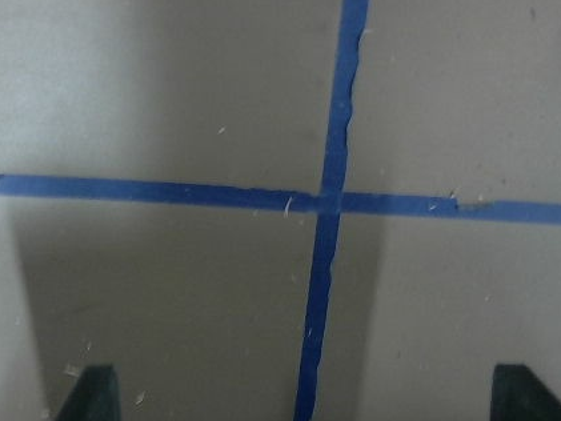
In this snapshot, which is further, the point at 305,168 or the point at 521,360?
the point at 521,360

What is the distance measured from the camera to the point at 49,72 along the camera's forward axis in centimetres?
24.5

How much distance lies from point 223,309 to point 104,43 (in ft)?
0.425

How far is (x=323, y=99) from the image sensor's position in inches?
9.94

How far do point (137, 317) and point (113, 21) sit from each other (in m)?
0.135

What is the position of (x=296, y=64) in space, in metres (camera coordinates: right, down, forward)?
(0.006, -0.057, 0.246)

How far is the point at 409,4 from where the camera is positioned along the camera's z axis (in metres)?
0.239

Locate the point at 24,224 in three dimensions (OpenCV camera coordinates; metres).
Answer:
(-0.113, 0.006, 0.271)

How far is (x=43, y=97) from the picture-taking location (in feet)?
0.816

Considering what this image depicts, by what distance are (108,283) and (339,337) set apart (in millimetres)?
112

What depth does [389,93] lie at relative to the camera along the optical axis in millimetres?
252

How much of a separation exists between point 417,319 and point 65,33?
19.9 cm

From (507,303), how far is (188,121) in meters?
0.169

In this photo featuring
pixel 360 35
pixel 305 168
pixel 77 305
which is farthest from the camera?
pixel 77 305

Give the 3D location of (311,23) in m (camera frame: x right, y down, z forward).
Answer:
(0.012, -0.072, 0.240)

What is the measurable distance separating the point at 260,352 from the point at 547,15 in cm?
19.1

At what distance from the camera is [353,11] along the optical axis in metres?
0.239

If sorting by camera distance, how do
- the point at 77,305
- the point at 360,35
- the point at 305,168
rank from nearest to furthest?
the point at 360,35
the point at 305,168
the point at 77,305

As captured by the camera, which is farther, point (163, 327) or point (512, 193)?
point (163, 327)

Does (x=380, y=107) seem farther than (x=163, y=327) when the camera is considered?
No

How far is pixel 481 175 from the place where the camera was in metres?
0.268

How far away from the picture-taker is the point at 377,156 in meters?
0.263

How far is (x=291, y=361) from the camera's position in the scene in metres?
0.305
